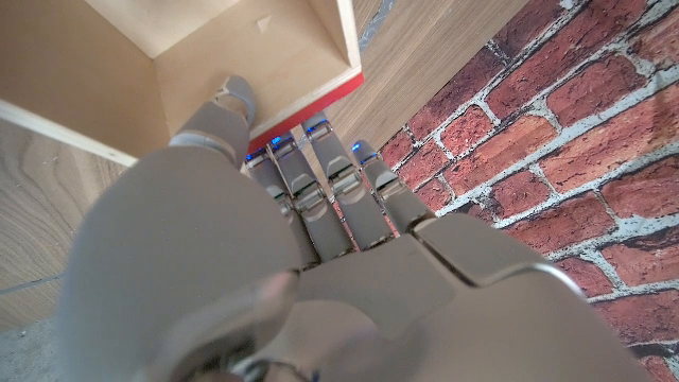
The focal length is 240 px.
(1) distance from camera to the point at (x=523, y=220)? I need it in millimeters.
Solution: 416
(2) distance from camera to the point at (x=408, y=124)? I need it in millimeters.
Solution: 532
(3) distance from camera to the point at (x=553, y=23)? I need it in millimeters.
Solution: 350
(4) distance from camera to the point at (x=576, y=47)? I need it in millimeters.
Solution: 337
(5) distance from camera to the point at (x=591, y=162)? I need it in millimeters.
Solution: 345
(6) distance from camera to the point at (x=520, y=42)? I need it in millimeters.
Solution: 379
